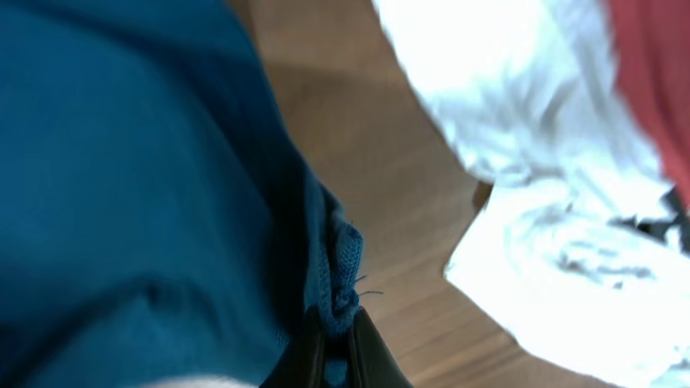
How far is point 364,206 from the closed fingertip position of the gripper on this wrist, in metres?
0.202

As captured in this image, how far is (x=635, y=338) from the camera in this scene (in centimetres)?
30.8

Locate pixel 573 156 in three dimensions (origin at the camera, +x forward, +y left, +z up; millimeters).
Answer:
(269, -180, 28)

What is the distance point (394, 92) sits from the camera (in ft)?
0.899

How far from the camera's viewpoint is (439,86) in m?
0.270

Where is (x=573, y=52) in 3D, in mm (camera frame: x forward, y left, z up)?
(258, -173, 105)

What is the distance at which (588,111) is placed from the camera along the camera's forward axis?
264 millimetres

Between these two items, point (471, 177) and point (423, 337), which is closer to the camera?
point (471, 177)

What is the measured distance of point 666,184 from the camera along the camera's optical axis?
0.875 feet

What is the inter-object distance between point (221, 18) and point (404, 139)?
16.1cm

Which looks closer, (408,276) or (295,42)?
(295,42)

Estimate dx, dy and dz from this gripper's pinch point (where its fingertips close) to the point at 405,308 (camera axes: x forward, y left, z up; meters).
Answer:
(0.223, -0.059, -0.070)

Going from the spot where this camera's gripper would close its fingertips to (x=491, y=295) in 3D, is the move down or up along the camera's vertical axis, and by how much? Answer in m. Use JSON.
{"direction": "down", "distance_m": 0.058}

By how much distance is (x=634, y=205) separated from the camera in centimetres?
26.9

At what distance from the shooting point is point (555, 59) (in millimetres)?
260

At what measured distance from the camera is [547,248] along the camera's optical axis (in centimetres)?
27.9

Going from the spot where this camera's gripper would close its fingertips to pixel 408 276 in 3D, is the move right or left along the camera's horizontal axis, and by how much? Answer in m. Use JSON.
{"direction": "right", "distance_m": 0.059}

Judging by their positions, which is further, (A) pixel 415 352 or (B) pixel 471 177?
(A) pixel 415 352

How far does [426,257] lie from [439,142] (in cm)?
10.0

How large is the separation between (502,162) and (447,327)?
0.158 metres

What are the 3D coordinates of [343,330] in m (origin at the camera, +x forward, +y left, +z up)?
(0.078, 0.000, -0.031)

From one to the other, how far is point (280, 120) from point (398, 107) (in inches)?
3.65

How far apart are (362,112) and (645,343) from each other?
1.076 ft

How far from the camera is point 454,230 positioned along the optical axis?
0.301 meters

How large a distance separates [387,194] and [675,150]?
21.9cm
